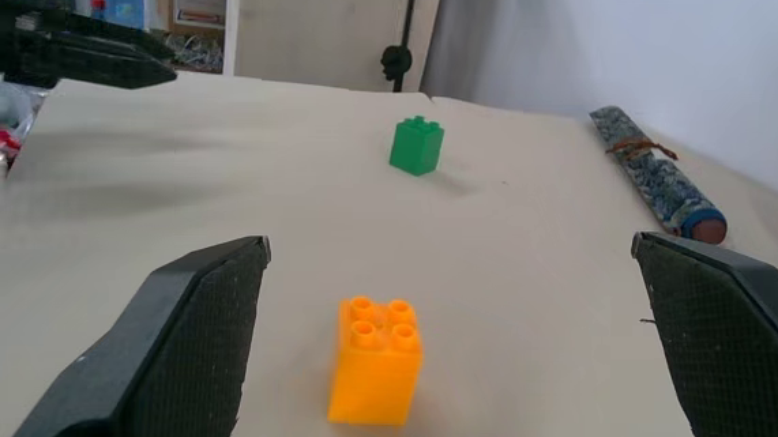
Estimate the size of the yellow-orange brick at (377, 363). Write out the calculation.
Physical size: about 4.9 cm
Edges: (371, 423), (383, 306)
Apparent size = sqrt((383 - 371)^2 + (423 - 306)^2) = 118 px
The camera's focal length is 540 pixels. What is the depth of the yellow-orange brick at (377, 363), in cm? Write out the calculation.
Depth = focal length * physical size / apparent size = 540 * 4.9 / 118 = 22.4 cm
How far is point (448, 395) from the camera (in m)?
0.247
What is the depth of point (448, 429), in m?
0.229
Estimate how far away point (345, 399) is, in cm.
21.4
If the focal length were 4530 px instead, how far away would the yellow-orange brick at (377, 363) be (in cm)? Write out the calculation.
Depth = focal length * physical size / apparent size = 4530 * 4.9 / 118 = 188.1 cm
